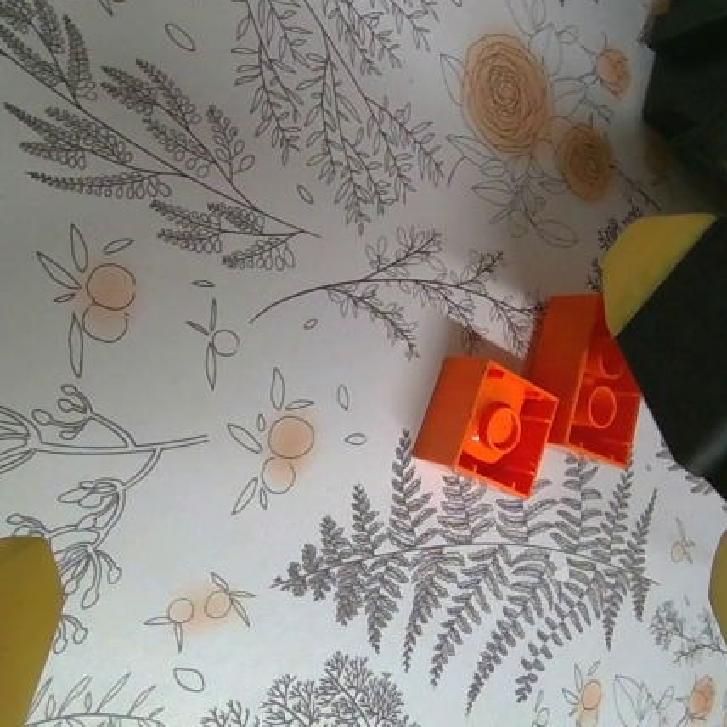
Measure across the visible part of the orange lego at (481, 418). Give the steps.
Physical size ≈ 3.7 cm
Opposite edges: (431, 399), (545, 443)
Size in the image = √((545 - 431)² + (443 - 399)²) = 122 px
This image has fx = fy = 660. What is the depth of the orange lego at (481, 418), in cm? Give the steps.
Distance from the camera = focal length × physical size / size in the image = 660 × 3.7 / 122 = 20.0 cm
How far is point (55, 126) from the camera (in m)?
0.141
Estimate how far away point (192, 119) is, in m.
0.158
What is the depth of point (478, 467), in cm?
18.9
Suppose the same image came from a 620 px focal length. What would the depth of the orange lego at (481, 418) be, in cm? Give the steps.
Distance from the camera = focal length × physical size / size in the image = 620 × 3.7 / 122 = 18.8 cm
